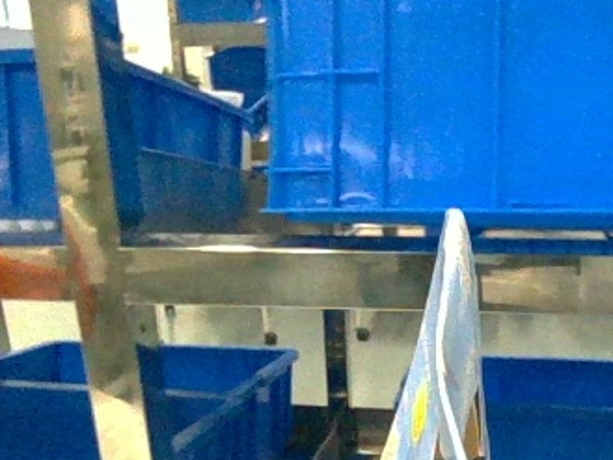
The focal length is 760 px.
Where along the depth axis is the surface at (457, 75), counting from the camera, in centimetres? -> About 44.1 cm.
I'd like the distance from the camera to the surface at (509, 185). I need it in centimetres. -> Looks like 43.7 cm.
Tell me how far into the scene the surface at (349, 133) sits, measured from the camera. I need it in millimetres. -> It's about 458 mm away.
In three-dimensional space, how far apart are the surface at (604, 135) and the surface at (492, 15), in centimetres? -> Approximately 9.3 cm.
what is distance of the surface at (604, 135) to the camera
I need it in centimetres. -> The surface at (604, 135) sits about 42.2 cm away.
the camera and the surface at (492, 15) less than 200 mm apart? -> no
